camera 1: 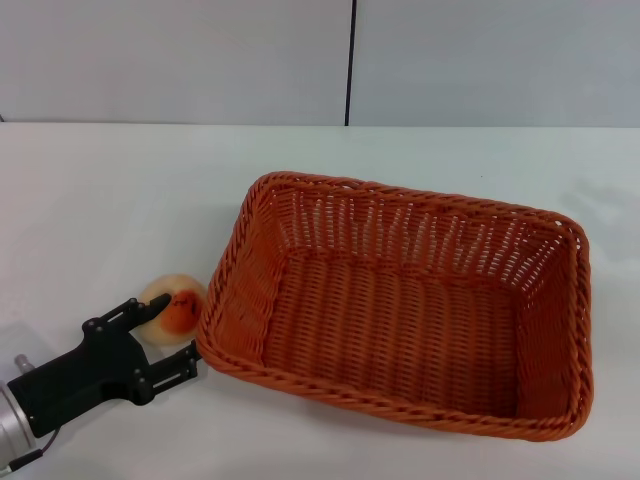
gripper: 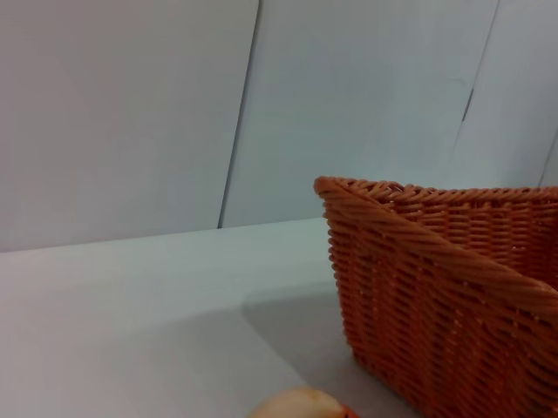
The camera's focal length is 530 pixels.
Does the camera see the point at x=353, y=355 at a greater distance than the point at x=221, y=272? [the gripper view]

no

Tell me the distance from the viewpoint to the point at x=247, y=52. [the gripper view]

468 millimeters

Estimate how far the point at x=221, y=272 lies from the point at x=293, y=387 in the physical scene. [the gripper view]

149 millimeters

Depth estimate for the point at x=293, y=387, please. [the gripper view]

328 millimeters

